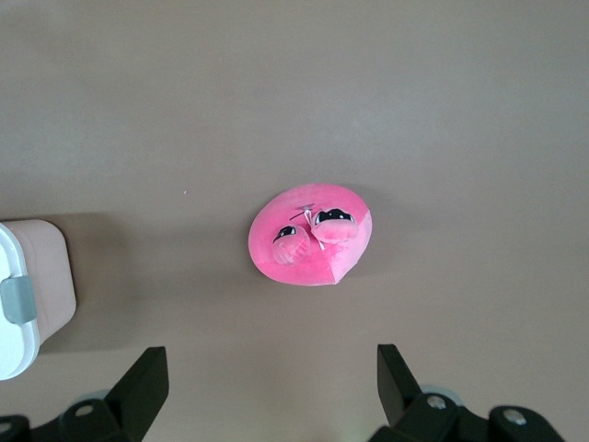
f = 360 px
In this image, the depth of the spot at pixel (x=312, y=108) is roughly 576 mm.
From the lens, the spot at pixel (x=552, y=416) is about 646 mm away.
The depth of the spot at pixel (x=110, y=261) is 629 mm.
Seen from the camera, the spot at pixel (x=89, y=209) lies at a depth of 615 mm.
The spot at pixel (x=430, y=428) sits 93 mm from the camera.
